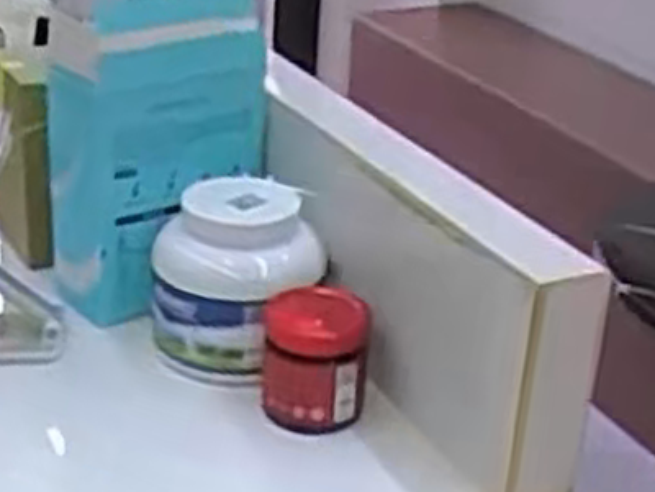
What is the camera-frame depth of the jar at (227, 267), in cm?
87.3
